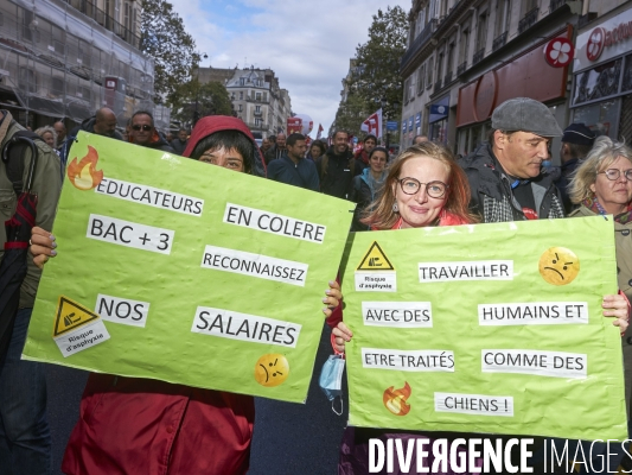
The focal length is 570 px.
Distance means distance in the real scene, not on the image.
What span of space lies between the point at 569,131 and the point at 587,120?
887 centimetres

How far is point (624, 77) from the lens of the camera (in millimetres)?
11254

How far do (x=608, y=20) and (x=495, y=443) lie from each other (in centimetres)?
1261

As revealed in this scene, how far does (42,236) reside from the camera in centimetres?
193

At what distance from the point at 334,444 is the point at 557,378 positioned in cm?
222

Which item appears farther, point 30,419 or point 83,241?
point 30,419

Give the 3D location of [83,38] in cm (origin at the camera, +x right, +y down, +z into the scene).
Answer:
(-1116, -954, 2725)

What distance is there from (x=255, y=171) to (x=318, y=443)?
2276mm

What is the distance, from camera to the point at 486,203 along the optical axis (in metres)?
2.94

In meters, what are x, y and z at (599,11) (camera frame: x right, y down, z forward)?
(6.43, -5.13, 12.77)

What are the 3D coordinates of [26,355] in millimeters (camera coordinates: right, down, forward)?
(-986, 402, 1936)

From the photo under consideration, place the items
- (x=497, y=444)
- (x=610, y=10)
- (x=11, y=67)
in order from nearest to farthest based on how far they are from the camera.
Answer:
(x=497, y=444) < (x=610, y=10) < (x=11, y=67)

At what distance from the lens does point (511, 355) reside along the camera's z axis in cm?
203

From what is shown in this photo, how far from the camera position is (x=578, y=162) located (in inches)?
199

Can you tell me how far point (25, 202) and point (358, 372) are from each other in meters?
1.51

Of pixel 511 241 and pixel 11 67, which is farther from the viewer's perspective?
pixel 11 67

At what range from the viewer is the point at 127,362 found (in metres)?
1.94

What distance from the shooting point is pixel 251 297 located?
6.53 feet

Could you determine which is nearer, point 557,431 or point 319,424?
point 557,431

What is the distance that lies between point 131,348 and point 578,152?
4.71 meters

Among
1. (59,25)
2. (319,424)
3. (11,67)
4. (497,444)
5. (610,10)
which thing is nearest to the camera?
(497,444)

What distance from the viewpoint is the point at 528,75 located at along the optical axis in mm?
17236

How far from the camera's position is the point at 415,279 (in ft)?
6.93
